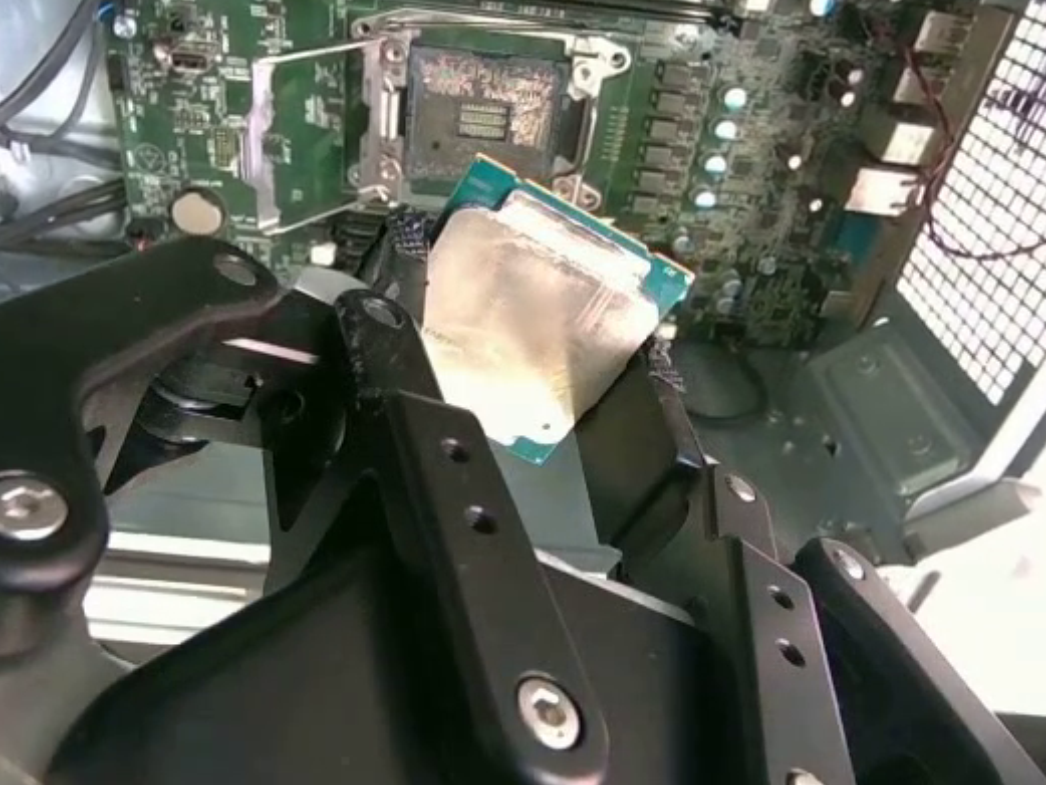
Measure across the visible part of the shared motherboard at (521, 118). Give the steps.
Physical span ≈ 30.1 cm
Edge pixels: (121, 118), (928, 118)
Span in pixels = 928 - 121 = 807 px
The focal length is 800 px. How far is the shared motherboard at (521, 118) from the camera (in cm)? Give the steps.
Distance = focal length · physical span / span in pixels = 800 · 30.1 / 807 = 29.8 cm
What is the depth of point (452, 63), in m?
0.293
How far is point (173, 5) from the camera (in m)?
0.285
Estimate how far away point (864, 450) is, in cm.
27.2
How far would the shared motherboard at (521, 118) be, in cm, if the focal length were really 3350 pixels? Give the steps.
Distance = focal length · physical span / span in pixels = 3350 · 30.1 / 807 = 125.0 cm
